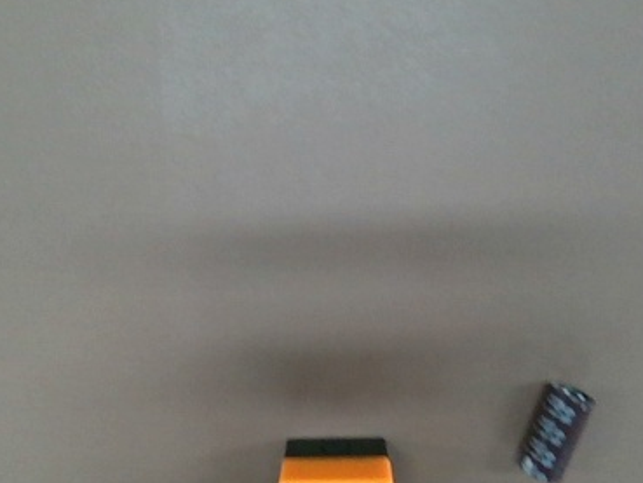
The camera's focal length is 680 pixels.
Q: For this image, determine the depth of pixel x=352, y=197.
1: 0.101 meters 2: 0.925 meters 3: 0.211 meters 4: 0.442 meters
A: 4
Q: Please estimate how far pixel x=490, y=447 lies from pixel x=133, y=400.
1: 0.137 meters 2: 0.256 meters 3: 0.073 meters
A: 2
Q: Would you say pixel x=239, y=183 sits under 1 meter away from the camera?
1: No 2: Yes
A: 2
